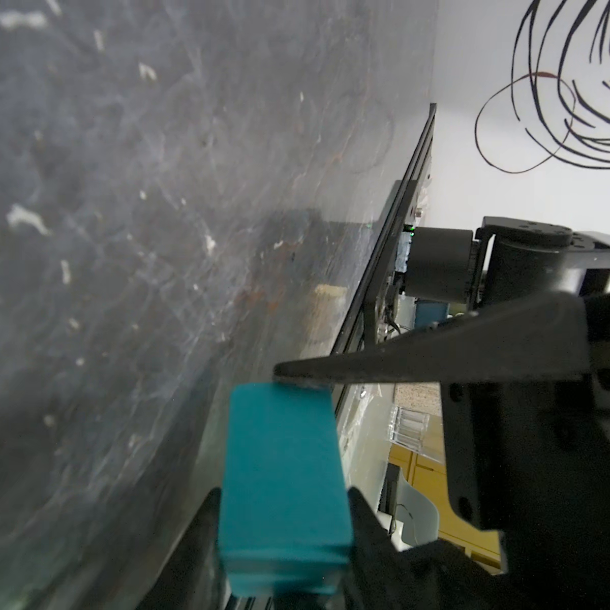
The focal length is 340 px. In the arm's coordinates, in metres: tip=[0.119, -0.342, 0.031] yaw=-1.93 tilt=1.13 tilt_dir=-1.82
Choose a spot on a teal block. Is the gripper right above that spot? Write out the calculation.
Teal block: at (284, 475)
Spot straight below the gripper: (212, 471)
Gap right in the picture ≈ -0.006 m (as if seen from straight overhead; perspective puts the point's pixel right of the landing spot)
Gap up in the picture ≈ 0.016 m
Picture right, in the arm's axes = (cos(yaw), sin(yaw)) = (cos(-1.93), sin(-1.93)) = (-0.352, -0.936)
Picture up, in the arm's axes = (-sin(yaw), cos(yaw)) = (0.936, -0.352)
Move = gap right * picture right + gap up * picture up = -0.006 * (-0.352, -0.936) + 0.016 * (0.936, -0.352) = (0.017, 0.000) m
New position = tip + move = (0.119, -0.342) + (0.017, 0.000) = (0.136, -0.342) m
Length of the move = sqrt(0.017^2 + 0.000^2) = 0.017 m
Lined up (within 0.02 m)? 0.017 < 0.02, so yes
